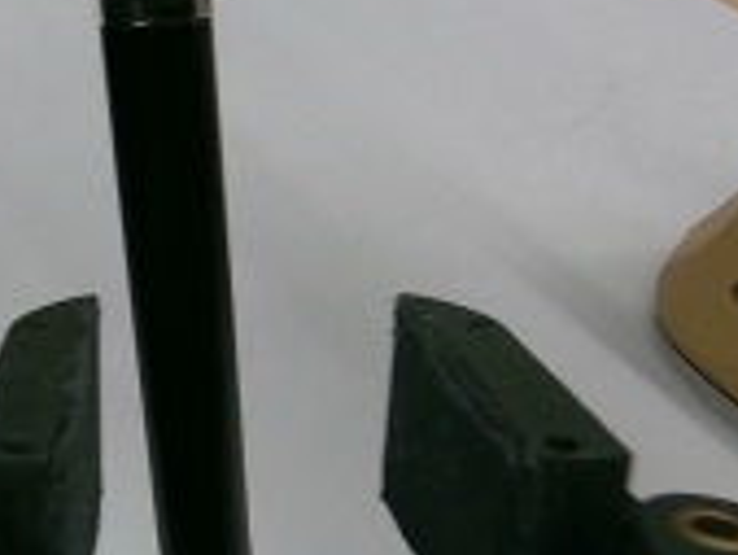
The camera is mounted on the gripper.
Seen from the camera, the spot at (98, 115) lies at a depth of 31 cm.
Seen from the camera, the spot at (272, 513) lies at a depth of 22 cm.
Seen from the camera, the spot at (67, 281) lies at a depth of 26 cm.
